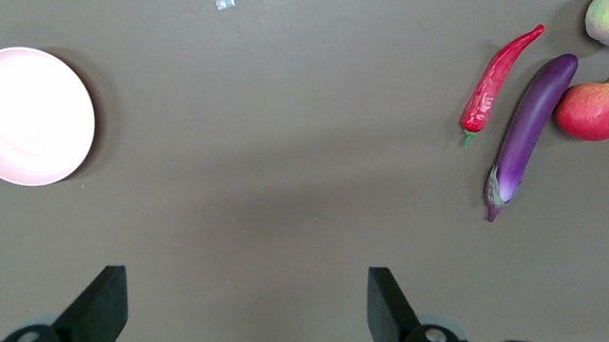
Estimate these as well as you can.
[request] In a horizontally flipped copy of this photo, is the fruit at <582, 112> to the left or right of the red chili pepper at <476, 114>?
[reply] left
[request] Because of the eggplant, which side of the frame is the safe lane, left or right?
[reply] left
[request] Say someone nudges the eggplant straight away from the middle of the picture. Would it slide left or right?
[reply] right
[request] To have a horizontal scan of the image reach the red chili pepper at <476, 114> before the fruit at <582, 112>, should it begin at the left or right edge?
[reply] left
